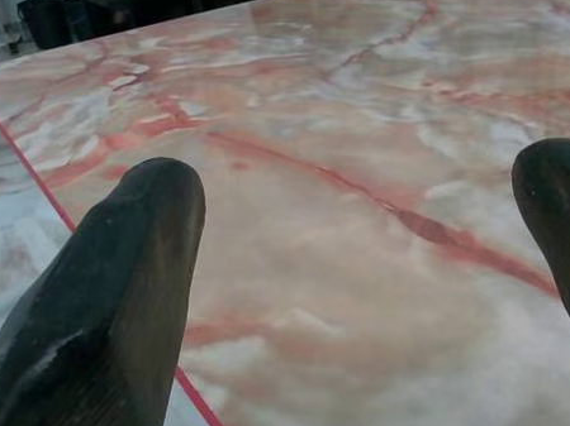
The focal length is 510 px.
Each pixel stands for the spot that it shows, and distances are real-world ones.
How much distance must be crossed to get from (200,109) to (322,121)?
106mm

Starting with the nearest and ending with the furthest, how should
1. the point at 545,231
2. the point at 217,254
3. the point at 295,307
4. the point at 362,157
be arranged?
1. the point at 545,231
2. the point at 295,307
3. the point at 217,254
4. the point at 362,157

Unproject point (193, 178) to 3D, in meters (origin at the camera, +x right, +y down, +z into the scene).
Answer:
(-0.018, -0.007, 0.100)

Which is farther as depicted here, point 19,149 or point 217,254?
point 19,149

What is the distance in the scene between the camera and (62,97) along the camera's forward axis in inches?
18.45

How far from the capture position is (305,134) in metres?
0.36

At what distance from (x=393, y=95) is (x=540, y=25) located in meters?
0.25

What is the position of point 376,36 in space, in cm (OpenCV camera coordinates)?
(10.1, -19.5, 54.6)

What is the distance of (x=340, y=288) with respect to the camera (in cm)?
22.9

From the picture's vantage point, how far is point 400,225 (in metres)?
0.26

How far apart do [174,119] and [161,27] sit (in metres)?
0.32

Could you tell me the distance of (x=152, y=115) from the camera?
0.41 metres

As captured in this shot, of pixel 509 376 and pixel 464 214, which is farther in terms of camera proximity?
pixel 464 214

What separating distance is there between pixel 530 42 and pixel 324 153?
0.30m

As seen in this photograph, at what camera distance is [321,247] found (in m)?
0.25

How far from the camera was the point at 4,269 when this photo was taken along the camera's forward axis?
139.2 centimetres

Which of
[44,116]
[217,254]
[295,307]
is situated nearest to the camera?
[295,307]

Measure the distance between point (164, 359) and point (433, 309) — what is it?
15.9cm

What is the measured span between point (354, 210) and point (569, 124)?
178 millimetres

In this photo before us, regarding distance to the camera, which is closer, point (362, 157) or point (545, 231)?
point (545, 231)

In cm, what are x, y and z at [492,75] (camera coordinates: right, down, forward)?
(17.8, -11.9, 42.5)

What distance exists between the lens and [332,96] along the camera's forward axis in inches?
16.25

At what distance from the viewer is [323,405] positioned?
183 mm
